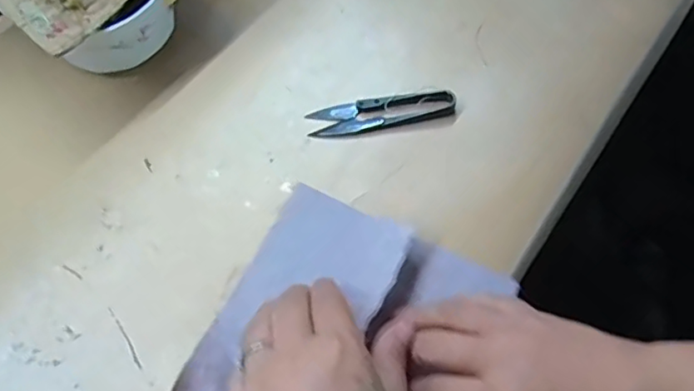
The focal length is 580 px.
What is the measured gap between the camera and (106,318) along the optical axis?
0.336 m

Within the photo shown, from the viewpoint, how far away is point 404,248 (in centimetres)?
33.2

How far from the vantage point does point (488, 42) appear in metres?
0.421

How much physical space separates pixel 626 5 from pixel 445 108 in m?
0.172

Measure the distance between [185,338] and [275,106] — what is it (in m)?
0.163

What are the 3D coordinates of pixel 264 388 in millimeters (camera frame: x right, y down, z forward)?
(-36, 83, 251)

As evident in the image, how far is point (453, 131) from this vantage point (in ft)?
1.278

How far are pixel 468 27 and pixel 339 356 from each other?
0.913 ft

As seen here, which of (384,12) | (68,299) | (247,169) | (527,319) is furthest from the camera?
(384,12)

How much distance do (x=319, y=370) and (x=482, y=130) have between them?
0.699ft

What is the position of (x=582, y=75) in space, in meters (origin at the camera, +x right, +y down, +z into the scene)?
(0.167, -0.085, 0.411)

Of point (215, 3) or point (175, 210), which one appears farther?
point (215, 3)

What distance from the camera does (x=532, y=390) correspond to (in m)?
0.264

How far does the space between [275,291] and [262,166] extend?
8.5cm

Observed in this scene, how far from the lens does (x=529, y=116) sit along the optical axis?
394 mm

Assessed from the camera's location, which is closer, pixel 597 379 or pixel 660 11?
pixel 597 379

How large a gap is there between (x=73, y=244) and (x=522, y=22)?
0.343 metres

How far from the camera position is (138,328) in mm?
333

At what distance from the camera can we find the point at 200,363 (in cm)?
31.0

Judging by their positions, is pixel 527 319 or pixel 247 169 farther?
pixel 247 169

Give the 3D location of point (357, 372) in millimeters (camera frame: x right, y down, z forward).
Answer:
(4, 74, 245)

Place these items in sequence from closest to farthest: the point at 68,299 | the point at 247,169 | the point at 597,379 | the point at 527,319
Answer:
the point at 597,379
the point at 527,319
the point at 68,299
the point at 247,169

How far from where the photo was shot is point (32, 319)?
334 millimetres
